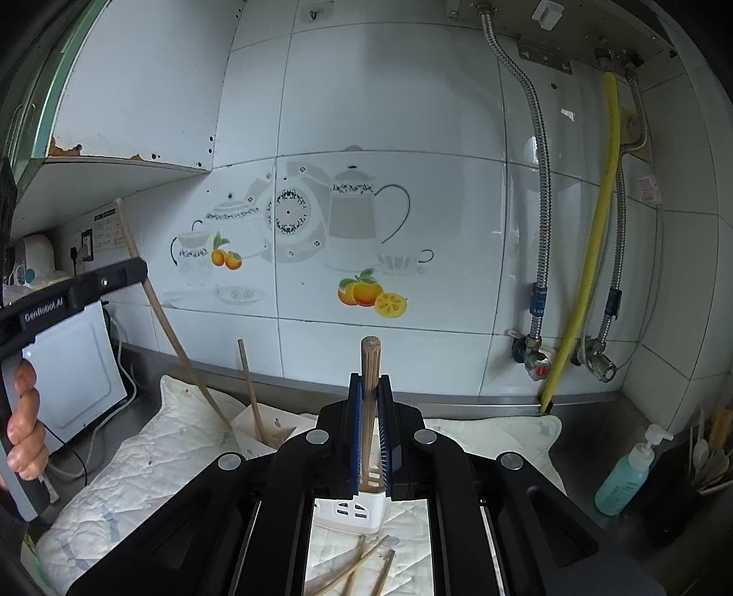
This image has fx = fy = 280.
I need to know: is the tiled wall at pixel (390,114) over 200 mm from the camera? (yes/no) Yes.
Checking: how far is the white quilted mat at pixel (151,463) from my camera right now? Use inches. The depth is 13.2 in.
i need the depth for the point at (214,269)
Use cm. Depth: 43.0 cm.
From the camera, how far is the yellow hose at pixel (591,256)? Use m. Looks like 0.281 m.
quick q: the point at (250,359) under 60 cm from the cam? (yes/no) Yes.
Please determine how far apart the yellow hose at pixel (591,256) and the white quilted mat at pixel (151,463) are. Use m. Straight line: 0.758 m.
